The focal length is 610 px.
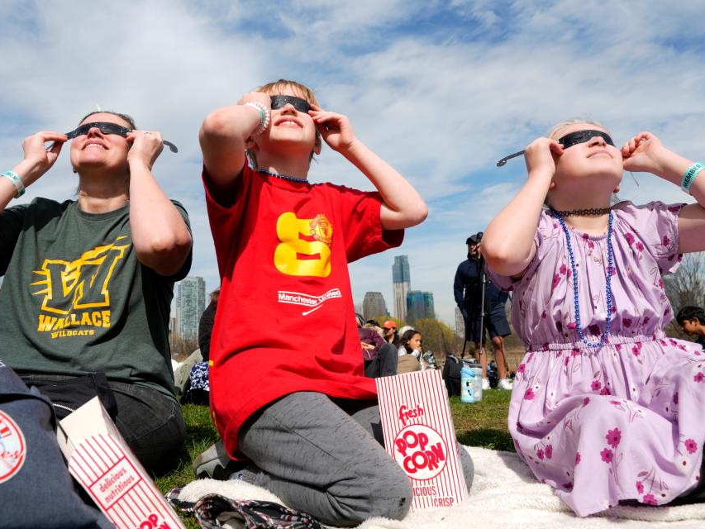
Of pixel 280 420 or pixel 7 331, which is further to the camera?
pixel 7 331

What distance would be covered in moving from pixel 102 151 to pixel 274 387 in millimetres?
1539

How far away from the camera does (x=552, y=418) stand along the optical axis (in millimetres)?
2554

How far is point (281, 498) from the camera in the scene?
2295mm

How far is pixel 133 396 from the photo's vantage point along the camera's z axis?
8.77ft

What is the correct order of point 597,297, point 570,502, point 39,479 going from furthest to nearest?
point 597,297, point 570,502, point 39,479

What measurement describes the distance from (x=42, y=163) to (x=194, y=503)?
1820 millimetres

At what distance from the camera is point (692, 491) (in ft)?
7.20

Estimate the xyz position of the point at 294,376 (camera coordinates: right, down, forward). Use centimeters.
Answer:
(-22, 43, 235)

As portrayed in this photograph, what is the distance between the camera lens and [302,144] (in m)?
2.85

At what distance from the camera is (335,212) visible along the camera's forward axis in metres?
2.91

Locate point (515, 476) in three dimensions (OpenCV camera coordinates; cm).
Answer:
(75, 97, 280)

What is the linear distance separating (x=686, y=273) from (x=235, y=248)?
1373 inches

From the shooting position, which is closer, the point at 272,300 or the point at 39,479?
the point at 39,479

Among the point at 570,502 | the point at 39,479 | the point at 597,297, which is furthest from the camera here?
the point at 597,297

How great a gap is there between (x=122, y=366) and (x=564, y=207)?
2.22m

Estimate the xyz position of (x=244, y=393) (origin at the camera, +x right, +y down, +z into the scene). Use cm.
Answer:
(-42, 49, 233)

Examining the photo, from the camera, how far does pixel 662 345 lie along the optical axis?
2676 mm

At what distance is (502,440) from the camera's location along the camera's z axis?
13.2ft

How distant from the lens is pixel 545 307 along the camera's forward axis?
2.82 metres

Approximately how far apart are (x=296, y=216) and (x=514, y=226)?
0.97 metres

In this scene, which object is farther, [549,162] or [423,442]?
[549,162]

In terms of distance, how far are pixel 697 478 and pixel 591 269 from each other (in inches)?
38.9
